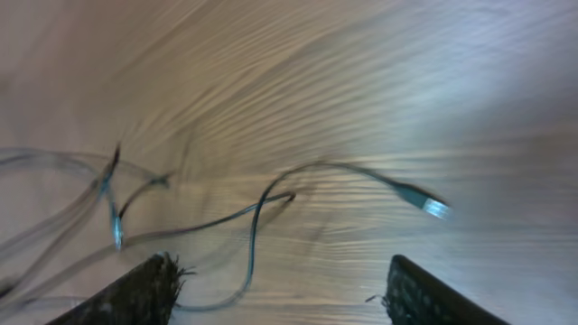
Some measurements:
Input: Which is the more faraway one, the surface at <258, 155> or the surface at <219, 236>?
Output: That would be the surface at <219, 236>.
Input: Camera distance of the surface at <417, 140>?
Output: The camera is 0.25 m from the surface at <417, 140>.
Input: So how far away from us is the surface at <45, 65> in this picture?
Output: 0.67 m, roughly.
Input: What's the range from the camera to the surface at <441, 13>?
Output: Approximately 0.22 m.
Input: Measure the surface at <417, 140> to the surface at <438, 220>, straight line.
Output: ~0.07 m
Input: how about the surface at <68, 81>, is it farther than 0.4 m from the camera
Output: Yes
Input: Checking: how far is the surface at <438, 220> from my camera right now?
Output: It's roughly 0.26 m from the lens.
